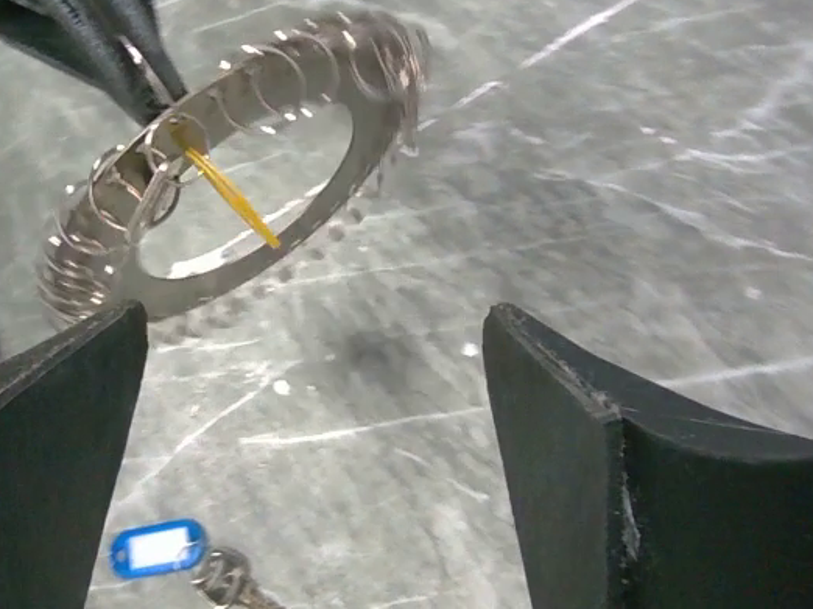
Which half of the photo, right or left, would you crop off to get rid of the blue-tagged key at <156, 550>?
left
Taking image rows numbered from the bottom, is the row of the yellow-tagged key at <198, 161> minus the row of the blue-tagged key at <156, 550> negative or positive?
positive
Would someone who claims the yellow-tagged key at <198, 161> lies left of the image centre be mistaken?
no
